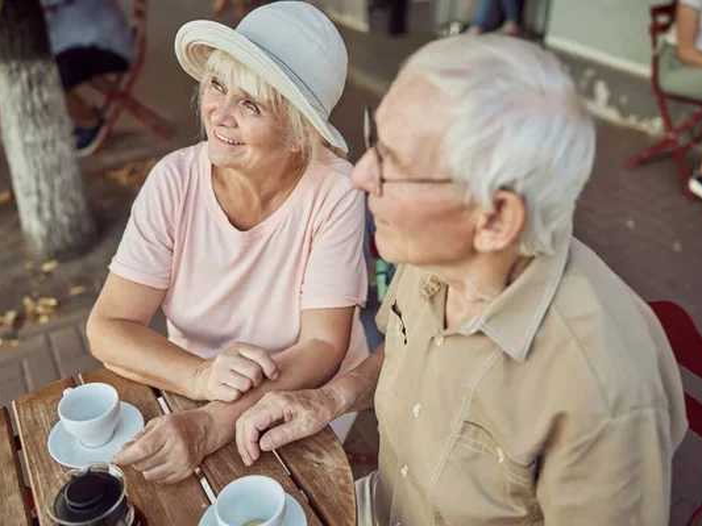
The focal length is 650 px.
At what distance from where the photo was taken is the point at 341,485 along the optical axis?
155 centimetres

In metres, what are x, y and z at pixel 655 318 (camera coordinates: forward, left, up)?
(1.33, -0.62, -0.11)

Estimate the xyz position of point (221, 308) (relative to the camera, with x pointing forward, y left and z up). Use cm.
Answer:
(212, 42, -15)

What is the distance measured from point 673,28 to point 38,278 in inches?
199

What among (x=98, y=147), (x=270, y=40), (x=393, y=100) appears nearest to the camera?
(x=393, y=100)

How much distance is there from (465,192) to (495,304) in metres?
0.25

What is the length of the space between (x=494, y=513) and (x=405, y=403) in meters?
0.33

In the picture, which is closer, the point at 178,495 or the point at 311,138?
the point at 178,495

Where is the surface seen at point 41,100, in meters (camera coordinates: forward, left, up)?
(4.06, 1.94, 1.02)

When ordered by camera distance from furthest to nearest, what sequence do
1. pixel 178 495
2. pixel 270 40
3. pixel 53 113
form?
1. pixel 53 113
2. pixel 270 40
3. pixel 178 495

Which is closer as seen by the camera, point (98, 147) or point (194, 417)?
point (194, 417)

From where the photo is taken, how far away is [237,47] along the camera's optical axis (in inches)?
69.3

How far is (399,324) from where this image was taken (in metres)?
1.68

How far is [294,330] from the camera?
6.93 feet

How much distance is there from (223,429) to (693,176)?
178 inches

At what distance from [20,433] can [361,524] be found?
1.01m

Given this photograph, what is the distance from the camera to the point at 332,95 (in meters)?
1.95

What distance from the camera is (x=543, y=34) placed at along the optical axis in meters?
7.06

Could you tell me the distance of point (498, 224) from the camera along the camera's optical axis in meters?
1.19

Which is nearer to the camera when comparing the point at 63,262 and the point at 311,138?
the point at 311,138

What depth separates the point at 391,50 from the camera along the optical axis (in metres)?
7.56

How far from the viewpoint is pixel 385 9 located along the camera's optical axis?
782 cm

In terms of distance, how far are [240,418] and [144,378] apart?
371mm
